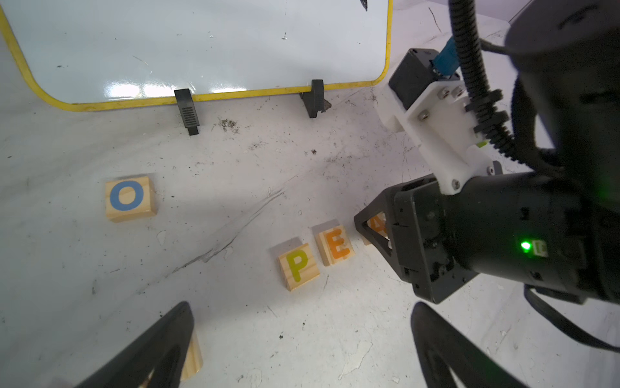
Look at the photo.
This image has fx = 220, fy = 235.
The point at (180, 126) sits 22.3 cm from the camera.
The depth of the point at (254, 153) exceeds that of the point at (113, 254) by 6.4 cm.
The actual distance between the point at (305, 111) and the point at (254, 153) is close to 8.8 cm.
